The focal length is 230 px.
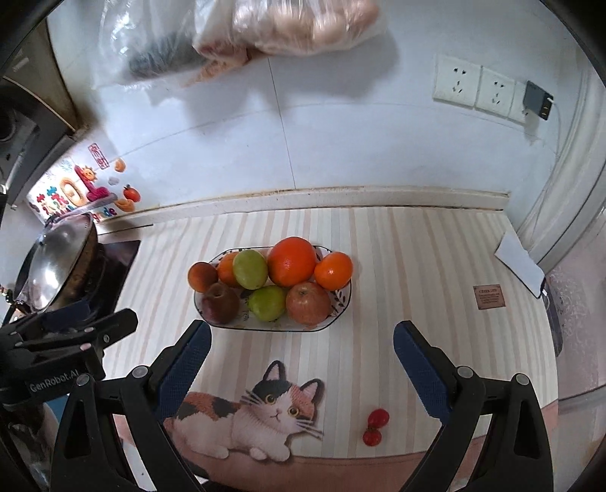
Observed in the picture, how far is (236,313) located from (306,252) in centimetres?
14.8

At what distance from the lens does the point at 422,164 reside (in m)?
0.40

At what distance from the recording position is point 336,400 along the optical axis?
291mm

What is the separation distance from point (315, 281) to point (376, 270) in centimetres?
12.1

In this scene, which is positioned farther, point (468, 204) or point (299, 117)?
point (468, 204)

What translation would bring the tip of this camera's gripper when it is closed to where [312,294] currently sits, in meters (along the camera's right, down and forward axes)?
(0.015, 0.015, 0.189)

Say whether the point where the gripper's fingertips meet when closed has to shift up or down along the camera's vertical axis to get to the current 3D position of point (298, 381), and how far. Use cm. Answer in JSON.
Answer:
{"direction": "down", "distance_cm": 14.9}

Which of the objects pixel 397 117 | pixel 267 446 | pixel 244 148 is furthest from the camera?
pixel 244 148

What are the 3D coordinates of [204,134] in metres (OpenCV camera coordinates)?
(-0.185, -0.235, 0.376)

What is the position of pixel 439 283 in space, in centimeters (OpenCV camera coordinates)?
(25.2, 4.7, 37.0)

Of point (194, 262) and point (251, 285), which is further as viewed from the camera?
point (194, 262)

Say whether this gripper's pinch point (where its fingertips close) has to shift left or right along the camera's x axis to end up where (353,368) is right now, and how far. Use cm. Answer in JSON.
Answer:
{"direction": "right", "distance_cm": 7.7}

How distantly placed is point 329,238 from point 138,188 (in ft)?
1.64

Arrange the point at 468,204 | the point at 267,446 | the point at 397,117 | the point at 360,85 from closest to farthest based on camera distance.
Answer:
the point at 267,446 < the point at 360,85 < the point at 397,117 < the point at 468,204

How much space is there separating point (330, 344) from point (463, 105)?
475mm

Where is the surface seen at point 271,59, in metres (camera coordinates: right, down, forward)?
(-0.045, -0.301, 0.260)

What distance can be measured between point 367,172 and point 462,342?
36.5cm

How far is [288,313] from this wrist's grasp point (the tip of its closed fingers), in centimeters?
21.5

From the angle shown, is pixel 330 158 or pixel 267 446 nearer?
pixel 267 446

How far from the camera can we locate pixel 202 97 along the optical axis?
0.31m

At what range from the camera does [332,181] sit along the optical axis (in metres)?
0.47

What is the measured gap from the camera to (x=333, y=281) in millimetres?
339

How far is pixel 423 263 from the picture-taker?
39.8 cm

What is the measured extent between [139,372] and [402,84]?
444 millimetres

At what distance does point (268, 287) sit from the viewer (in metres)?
0.35

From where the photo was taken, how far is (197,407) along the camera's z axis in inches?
11.84

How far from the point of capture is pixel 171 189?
49.3 centimetres
